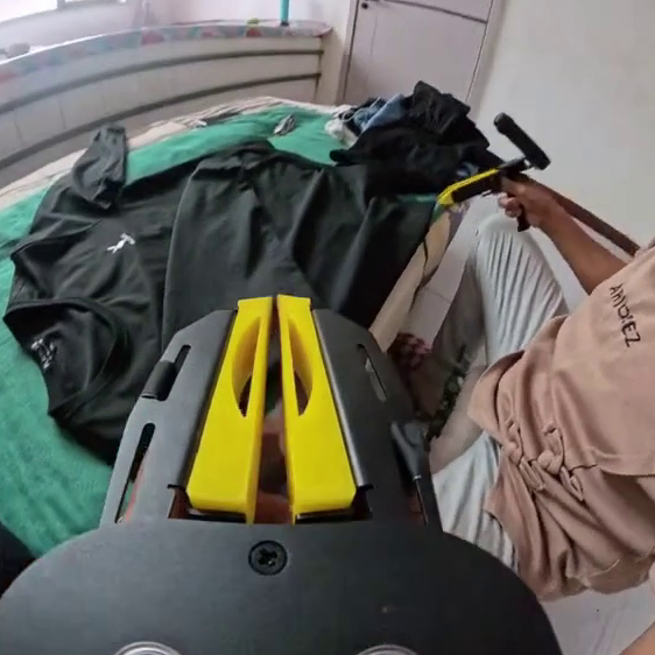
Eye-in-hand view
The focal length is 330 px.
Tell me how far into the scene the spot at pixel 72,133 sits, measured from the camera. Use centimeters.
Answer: 110.0 cm
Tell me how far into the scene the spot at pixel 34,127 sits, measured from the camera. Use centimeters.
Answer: 90.8 cm
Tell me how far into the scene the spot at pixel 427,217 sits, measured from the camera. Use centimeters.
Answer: 68.7 cm
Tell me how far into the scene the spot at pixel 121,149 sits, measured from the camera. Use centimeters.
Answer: 69.3 cm
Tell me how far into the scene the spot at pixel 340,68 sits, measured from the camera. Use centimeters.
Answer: 221.0 cm
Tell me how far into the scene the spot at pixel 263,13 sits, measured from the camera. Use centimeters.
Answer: 202.7 cm
